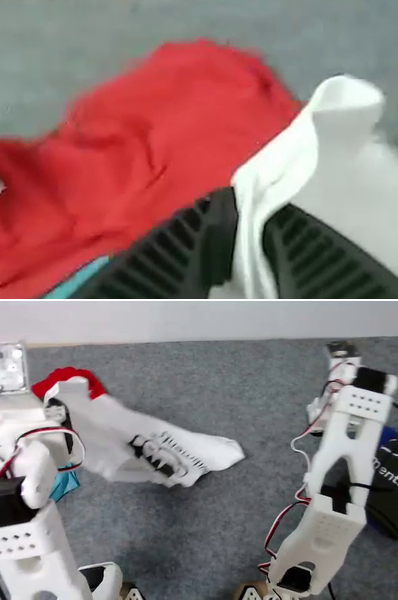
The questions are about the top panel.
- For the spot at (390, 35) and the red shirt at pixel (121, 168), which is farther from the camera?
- the spot at (390, 35)
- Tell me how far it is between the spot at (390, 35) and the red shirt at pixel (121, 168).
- approx. 0.224 metres
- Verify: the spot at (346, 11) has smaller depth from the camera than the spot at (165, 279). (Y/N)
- N
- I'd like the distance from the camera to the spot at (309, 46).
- approx. 0.452 metres
